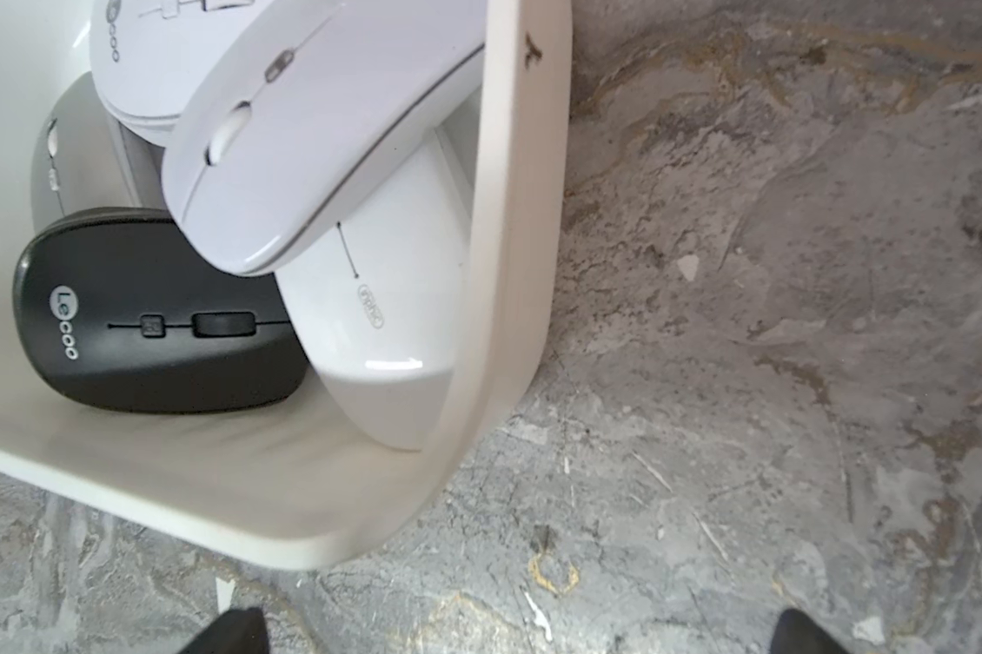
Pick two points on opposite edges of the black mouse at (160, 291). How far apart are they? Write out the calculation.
True span ≈ 5.8 cm
Edges: (160, 211), (160, 412)
Apparent span = 412 - 211 = 201 px
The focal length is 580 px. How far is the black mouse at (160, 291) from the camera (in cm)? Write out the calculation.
Depth = focal length × true span / apparent span = 580 × 5.8 / 201 = 16.7 cm
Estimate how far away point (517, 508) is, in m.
0.168
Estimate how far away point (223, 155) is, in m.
0.135
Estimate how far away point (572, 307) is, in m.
0.162
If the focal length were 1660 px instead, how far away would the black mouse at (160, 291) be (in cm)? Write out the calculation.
Depth = focal length × true span / apparent span = 1660 × 5.8 / 201 = 47.9 cm
